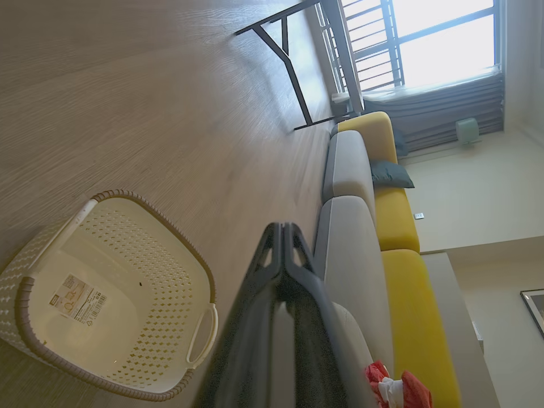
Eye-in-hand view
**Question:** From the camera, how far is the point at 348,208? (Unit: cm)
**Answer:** 181.7 cm.

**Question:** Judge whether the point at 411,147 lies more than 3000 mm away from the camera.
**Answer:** Yep.

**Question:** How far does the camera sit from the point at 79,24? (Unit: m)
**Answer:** 0.583 m.

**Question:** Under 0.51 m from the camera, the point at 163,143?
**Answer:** Nope.

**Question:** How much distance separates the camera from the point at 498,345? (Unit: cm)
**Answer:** 198.7 cm.

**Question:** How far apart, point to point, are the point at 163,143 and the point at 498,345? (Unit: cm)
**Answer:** 268.6 cm.

